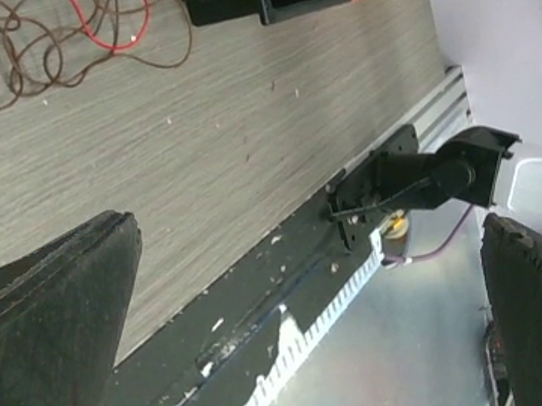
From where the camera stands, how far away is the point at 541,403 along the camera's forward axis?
10.9 cm

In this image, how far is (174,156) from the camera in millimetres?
436

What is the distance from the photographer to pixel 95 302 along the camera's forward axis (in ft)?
0.408

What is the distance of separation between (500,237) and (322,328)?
0.465 m

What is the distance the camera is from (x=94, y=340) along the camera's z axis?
124 millimetres

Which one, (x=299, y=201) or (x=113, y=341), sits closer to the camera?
(x=113, y=341)

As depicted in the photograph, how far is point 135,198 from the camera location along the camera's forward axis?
0.411 metres

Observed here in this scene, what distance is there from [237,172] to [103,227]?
36.1 centimetres

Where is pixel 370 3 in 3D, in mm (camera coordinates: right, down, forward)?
(115, -229, 659)

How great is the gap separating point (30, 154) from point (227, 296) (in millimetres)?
194

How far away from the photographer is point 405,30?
2.380 feet

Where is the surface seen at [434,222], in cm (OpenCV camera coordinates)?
(21.9, 2.6, 78.5)

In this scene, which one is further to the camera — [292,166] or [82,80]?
[292,166]

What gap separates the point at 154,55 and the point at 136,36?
0.019 meters

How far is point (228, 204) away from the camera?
481mm

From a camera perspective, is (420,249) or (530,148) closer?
(530,148)

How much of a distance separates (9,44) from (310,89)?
29.4cm

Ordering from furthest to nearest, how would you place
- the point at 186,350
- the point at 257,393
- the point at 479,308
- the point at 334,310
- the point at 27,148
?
1. the point at 479,308
2. the point at 334,310
3. the point at 257,393
4. the point at 186,350
5. the point at 27,148

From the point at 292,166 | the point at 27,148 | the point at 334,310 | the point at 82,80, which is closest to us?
the point at 27,148

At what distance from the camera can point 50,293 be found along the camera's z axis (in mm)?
103

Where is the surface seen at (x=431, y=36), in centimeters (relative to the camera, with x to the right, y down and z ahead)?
(22.1, -22.9, 78.7)

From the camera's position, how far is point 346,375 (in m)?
0.616

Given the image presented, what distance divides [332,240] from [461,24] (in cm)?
43.6
